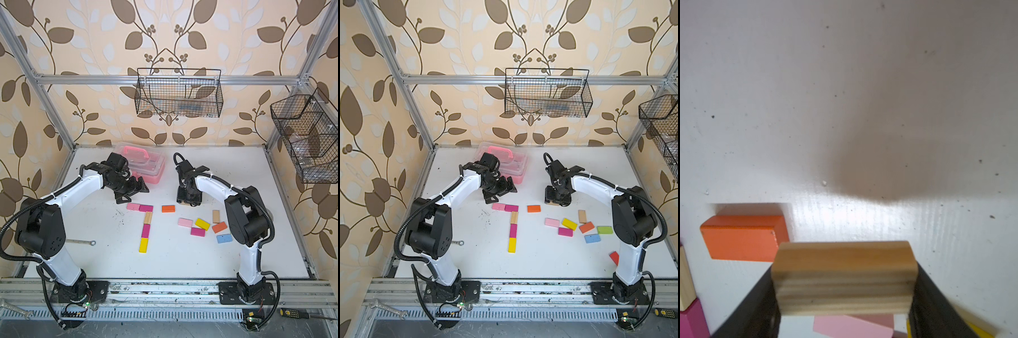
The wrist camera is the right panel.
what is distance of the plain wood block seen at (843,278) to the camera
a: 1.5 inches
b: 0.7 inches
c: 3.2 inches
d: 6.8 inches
c

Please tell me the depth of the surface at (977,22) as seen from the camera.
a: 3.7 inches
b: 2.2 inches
a

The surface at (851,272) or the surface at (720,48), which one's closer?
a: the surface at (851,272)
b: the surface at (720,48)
a

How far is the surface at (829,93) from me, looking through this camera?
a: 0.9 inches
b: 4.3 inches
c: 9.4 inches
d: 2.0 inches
b

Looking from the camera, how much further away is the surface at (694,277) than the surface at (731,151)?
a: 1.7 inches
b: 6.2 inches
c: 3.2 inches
a

